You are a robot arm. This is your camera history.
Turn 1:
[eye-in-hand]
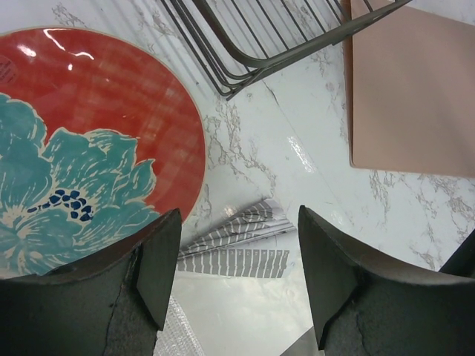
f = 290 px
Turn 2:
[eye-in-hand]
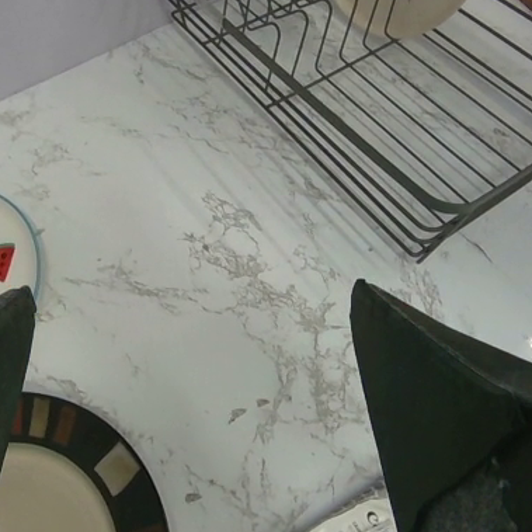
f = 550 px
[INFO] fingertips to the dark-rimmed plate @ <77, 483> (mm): 271
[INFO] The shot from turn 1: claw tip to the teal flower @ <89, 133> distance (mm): 184
